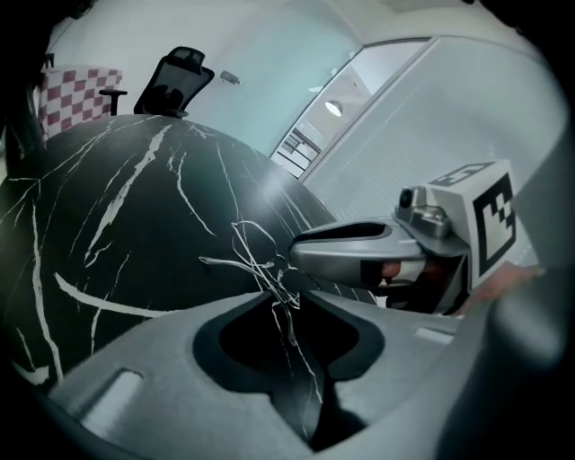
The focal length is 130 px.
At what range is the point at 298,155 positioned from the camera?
6.301ft

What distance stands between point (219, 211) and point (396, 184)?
1.962 ft

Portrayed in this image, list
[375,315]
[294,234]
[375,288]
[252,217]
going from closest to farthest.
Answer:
[375,315] → [375,288] → [252,217] → [294,234]

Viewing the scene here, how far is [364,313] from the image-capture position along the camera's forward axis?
0.062 m

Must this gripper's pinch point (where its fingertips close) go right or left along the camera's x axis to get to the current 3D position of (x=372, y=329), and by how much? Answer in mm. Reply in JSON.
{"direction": "right", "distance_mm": 33}

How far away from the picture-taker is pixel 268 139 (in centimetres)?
144.6

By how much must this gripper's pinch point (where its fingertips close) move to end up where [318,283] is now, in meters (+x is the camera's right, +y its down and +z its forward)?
(0.047, 0.043, 0.102)

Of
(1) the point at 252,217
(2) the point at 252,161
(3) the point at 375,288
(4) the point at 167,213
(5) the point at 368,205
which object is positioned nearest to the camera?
(3) the point at 375,288

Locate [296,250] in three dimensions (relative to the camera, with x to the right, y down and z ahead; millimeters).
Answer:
(9, 21, 115)

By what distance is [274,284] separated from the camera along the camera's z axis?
0.158 m

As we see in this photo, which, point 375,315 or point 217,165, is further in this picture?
point 217,165

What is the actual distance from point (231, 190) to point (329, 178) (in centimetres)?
62.1

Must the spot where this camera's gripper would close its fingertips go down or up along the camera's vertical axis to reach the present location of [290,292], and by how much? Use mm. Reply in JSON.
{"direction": "down", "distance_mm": 34}

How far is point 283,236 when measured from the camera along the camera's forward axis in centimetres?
23.4

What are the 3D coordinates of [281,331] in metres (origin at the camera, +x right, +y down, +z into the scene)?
(-0.004, 0.122, 0.133)

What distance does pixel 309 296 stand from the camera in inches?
3.72

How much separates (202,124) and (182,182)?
5.049 feet

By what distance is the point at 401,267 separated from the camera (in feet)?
0.232

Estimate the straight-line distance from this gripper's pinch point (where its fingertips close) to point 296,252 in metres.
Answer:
0.031

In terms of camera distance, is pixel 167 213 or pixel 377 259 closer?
pixel 377 259

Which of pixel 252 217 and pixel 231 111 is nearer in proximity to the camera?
pixel 252 217

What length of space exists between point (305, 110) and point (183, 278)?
1858mm

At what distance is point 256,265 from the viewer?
0.160 meters

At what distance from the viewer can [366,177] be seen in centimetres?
54.1

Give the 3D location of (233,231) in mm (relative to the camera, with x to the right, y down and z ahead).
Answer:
(-69, 8, 173)

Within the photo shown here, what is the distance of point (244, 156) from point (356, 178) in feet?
1.639

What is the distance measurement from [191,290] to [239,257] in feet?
0.212
